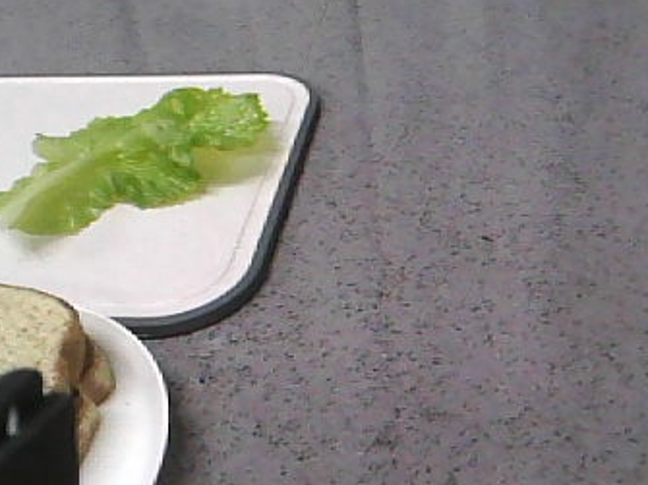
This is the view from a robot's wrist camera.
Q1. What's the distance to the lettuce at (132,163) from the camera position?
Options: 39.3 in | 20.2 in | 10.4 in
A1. 20.2 in

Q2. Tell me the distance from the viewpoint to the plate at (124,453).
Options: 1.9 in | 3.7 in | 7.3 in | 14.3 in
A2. 14.3 in

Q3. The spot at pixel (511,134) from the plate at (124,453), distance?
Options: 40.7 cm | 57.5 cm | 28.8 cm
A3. 28.8 cm

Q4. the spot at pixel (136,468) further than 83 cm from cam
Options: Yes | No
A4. No

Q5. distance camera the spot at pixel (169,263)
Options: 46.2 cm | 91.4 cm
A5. 46.2 cm

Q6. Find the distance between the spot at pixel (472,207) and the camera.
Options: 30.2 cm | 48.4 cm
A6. 48.4 cm

